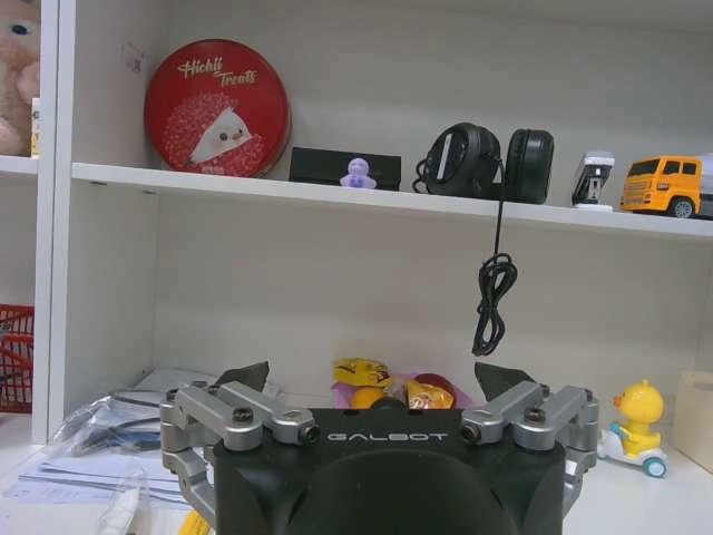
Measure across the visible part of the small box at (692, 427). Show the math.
True size ≈ 12.9 cm
Edge pixels: (692, 372), (692, 460)
Size in the image = 460 - 372 = 88 px
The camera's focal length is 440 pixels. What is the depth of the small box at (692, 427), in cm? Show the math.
Distance from the camera = focal length × true size / size in the image = 440 × 12.9 / 88 = 64.5 cm
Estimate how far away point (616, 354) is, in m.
0.769
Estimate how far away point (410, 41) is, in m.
0.717
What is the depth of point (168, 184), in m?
0.505
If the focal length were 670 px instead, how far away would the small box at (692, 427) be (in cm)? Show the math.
Distance from the camera = focal length × true size / size in the image = 670 × 12.9 / 88 = 98.2 cm
